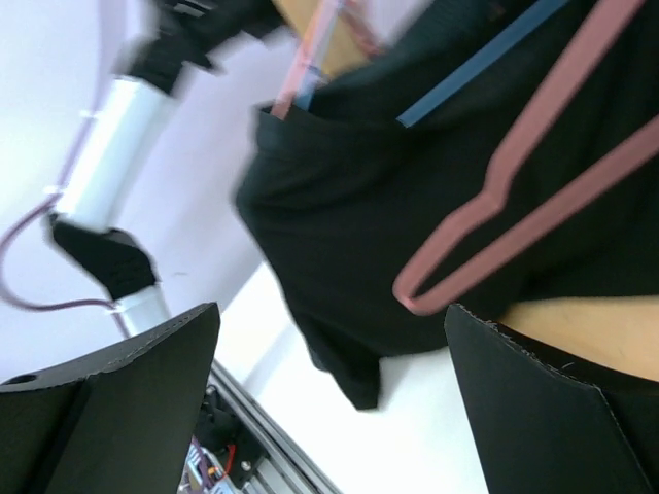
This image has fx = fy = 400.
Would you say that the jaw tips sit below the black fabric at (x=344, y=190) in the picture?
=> yes
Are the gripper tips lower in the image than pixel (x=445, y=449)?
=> no
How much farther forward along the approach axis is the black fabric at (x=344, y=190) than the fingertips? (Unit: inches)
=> 6.4
